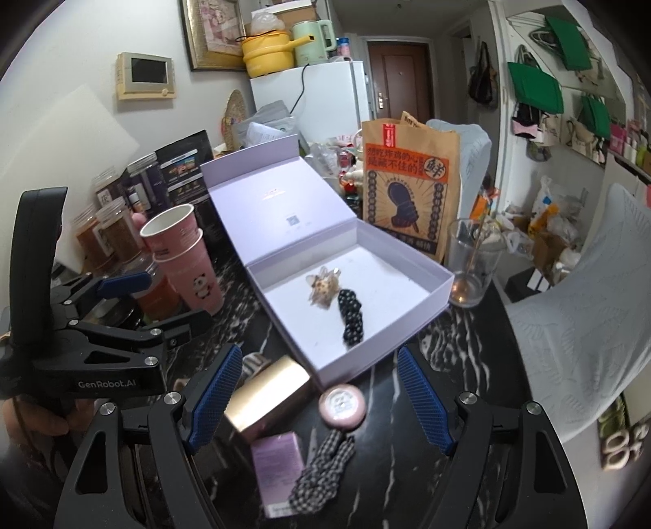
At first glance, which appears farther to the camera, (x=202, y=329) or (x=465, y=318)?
(x=465, y=318)

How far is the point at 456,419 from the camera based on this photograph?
6.6 centimetres

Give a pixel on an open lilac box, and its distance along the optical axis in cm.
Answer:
(390, 335), 27.7 cm

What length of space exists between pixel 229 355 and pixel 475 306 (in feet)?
1.159

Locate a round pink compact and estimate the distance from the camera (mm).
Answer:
(341, 405), 236 mm

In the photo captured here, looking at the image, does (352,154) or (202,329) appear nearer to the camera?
(202,329)

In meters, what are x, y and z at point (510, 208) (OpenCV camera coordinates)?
(1.598, -0.580, 1.608)

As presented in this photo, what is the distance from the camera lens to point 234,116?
2.187 ft

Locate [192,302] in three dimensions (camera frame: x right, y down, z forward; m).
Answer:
(-0.205, 0.040, 0.364)

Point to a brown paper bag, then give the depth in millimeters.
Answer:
(411, 187), 355 millimeters

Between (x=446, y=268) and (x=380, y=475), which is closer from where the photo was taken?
(x=380, y=475)

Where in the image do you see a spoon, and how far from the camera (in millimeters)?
[477,240], 321 millimeters

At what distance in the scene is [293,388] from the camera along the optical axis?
0.791ft

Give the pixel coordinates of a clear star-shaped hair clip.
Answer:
(322, 289)

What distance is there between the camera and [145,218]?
0.409 meters

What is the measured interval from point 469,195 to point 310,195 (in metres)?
0.438

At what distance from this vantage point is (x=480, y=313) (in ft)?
1.039

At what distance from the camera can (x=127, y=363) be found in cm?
8.7

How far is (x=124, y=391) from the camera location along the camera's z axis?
0.085 m

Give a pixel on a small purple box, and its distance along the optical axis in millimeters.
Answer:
(278, 462), 198 millimeters

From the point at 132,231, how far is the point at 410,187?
45.9cm

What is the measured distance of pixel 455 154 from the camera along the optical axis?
0.922 feet

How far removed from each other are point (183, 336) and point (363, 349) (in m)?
0.184
